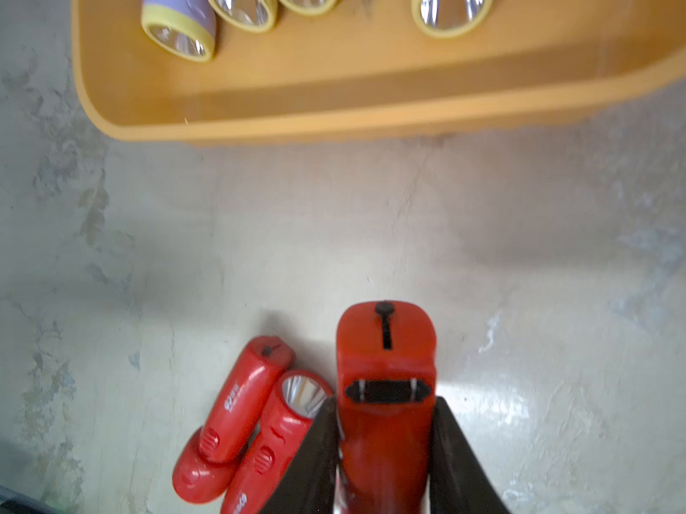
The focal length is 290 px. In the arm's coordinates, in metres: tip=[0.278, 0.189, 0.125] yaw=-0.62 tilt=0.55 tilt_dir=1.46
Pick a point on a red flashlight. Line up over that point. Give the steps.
Red flashlight: at (266, 357)
Where the gripper would land: (385, 419)
Gap right in the image: about -0.113 m
Gap up in the image: about -0.018 m (as if seen from straight overhead; perspective puts the point's pixel above the landing spot)
Image right, in the arm's axes = (cos(yaw), sin(yaw)) = (cos(-0.62), sin(-0.62)) = (0.814, -0.581)
Image up, in the arm's axes = (-sin(yaw), cos(yaw)) = (0.581, 0.814)
Move = gap right * image right + gap up * image up = -0.113 * (0.814, -0.581) + (-0.018) * (0.581, 0.814) = (-0.102, 0.051) m
Target = tip + move = (0.278, 0.189) + (-0.102, 0.051) = (0.176, 0.240) m
Distance to move = sqrt((-0.102)^2 + 0.051^2) = 0.114 m
Lined up before the move (within 0.02 m)? 0.114 >= 0.02, so no
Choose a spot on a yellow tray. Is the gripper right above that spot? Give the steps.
Yellow tray: at (347, 73)
Where the gripper would land: (385, 419)
Gap right in the image: about -0.061 m
Gap up in the image: about 0.175 m
Image right, in the arm's axes = (cos(yaw), sin(yaw)) = (cos(-0.62), sin(-0.62)) = (0.814, -0.581)
Image up, in the arm's axes = (-sin(yaw), cos(yaw)) = (0.581, 0.814)
Move = gap right * image right + gap up * image up = -0.061 * (0.814, -0.581) + 0.175 * (0.581, 0.814) = (0.052, 0.178) m
Target = tip + move = (0.278, 0.189) + (0.052, 0.178) = (0.330, 0.367) m
Distance to move = sqrt(0.052^2 + 0.178^2) = 0.185 m
Lined up (within 0.02 m)? 0.185 >= 0.02, so no
